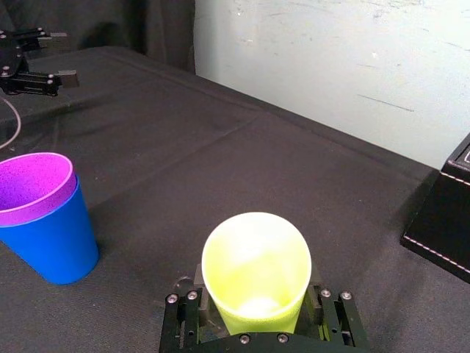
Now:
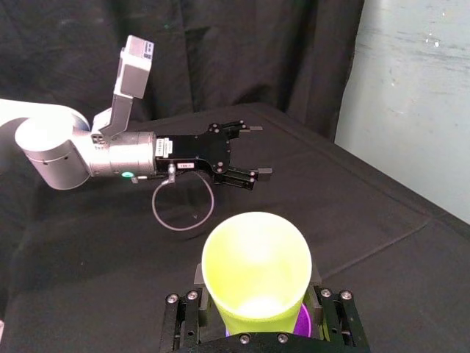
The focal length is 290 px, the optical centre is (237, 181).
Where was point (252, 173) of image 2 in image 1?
[50, 76]
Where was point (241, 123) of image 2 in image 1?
[39, 30]
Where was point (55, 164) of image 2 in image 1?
out of view
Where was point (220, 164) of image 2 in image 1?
[6, 68]
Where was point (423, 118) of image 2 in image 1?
[268, 42]
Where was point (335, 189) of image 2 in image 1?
[177, 104]
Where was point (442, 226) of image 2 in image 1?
[270, 117]
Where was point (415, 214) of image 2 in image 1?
[248, 111]
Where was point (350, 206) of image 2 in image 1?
[189, 114]
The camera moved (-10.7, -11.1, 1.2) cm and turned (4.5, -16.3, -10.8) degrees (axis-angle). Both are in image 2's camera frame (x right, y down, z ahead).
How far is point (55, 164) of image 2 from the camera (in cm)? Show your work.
Match in image 1: out of view, so can't triangulate
Depth by eye ≈ 33.3 cm
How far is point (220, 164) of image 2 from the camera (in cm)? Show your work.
Match in image 1: (6, 68)
Lens distortion: small
With the camera's turn undone = (6, 68) rotated by (-4.5, 16.3, 10.8) degrees = (140, 81)
Shift in y = 81 − 164 = -83 px
Pixels from centre = 81 − 181 = -100 px
Depth = (focal length × move down − pixels from centre × move ahead) / shift = (290 × (-11.1) − (-100) × 1.2) / (-83) = (-3219 − (-120)) / (-83) = -3099 / (-83) = 37.3 cm
